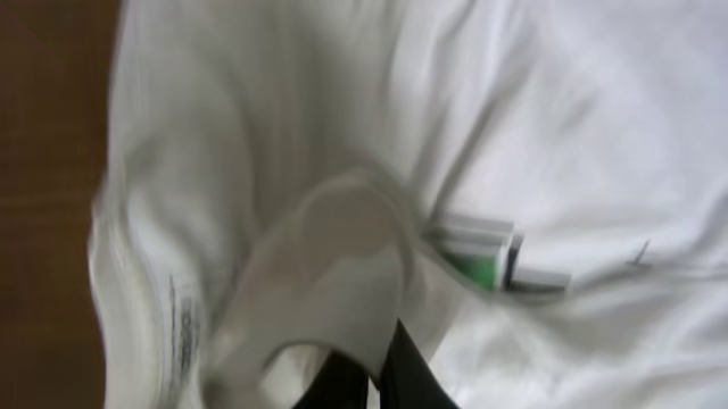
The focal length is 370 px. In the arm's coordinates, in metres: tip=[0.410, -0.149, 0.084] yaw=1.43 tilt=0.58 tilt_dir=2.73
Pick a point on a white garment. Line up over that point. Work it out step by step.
White garment: at (529, 108)
Spot straight below the gripper: (334, 292)
Gap right in the image ≈ 0.099 m
Gap up in the image ≈ 0.094 m
Image right, in the arm's axes = (cos(yaw), sin(yaw)) = (cos(1.43), sin(1.43)) = (0.140, 0.990)
Image up, in the arm's axes = (-sin(yaw), cos(yaw)) = (-0.990, 0.140)
Move = gap right · image right + gap up · image up = 0.099 · (0.140, 0.990) + 0.094 · (-0.990, 0.140) = (-0.079, 0.111) m
Target = tip + move = (0.410, -0.149) + (-0.079, 0.111) = (0.331, -0.038) m
Length of the move = √((-0.079)² + 0.111²) = 0.136 m
Already lined up (within 0.02 m)? 0.136 ≥ 0.02, so no
